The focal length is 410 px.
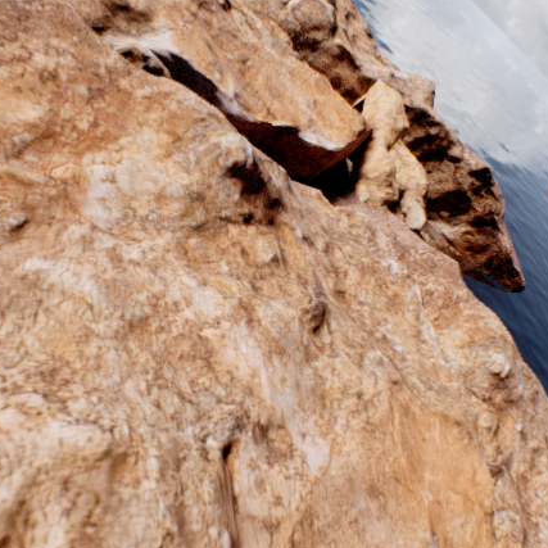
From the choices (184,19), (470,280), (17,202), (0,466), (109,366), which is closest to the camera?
(0,466)

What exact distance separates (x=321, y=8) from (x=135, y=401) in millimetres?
53056

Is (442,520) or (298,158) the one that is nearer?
(442,520)

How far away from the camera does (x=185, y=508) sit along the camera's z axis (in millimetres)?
11035

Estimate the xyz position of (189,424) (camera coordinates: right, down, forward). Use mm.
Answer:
(-2676, 4707, 13032)

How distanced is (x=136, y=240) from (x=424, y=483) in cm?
1578

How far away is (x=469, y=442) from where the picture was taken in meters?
19.7

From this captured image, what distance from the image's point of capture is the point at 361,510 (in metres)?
15.6

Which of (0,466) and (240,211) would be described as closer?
(0,466)

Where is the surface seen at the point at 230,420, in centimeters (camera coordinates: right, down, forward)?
(-148, 491, 1397)

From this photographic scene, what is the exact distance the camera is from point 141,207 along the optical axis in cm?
1830

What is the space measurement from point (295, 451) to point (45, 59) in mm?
19705

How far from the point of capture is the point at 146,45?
72.5ft

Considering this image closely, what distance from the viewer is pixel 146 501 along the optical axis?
10.5 metres

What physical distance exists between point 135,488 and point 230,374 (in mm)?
5480

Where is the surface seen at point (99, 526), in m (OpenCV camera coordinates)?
(-4.05, 5.84, 9.62)

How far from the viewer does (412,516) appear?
1652 centimetres

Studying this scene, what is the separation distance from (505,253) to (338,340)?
51.1 meters

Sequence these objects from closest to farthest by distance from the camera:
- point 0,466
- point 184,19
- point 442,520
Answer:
1. point 0,466
2. point 442,520
3. point 184,19

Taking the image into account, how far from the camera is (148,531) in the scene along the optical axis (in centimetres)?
1011

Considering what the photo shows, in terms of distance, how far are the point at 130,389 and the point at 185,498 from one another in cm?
349

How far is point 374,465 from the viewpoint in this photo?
16569mm

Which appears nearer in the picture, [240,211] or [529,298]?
[240,211]
